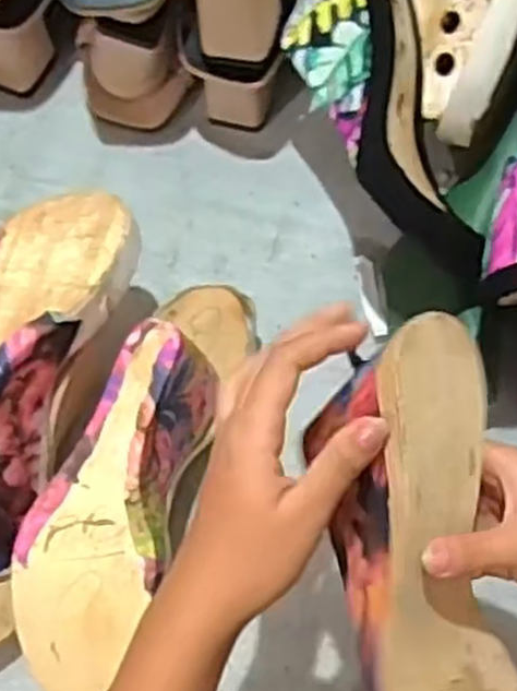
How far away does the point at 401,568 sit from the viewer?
35.2 cm

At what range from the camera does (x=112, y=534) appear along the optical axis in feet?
1.468

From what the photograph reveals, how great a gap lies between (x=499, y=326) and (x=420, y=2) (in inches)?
8.85

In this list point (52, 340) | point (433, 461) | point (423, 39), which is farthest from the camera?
point (423, 39)

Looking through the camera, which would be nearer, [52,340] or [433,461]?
[433,461]

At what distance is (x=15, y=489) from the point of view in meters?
0.512

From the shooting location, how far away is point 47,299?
1.688 feet

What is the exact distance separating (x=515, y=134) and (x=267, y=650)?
38.1 cm

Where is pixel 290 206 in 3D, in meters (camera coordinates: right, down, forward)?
(0.026, -0.099, 0.672)

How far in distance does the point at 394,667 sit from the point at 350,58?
1.291ft

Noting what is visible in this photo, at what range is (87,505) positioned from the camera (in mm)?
455

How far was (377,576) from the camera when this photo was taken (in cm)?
36.2

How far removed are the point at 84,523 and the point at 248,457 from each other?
0.498 feet

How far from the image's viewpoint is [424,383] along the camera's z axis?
13.89 inches

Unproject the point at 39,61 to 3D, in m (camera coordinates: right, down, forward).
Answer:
(-0.164, -0.207, 0.716)

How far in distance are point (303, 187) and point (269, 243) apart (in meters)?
0.054

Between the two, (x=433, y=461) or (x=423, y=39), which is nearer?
(x=433, y=461)

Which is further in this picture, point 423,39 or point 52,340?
point 423,39

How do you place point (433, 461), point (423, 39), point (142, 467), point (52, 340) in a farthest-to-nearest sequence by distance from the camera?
1. point (423, 39)
2. point (52, 340)
3. point (142, 467)
4. point (433, 461)

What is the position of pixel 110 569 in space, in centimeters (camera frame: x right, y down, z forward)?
(-7.8, 11.9, 44.0)

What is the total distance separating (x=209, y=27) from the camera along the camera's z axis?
60.3 cm

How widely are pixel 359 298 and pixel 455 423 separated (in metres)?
0.270

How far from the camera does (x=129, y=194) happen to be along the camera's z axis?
68.1 centimetres
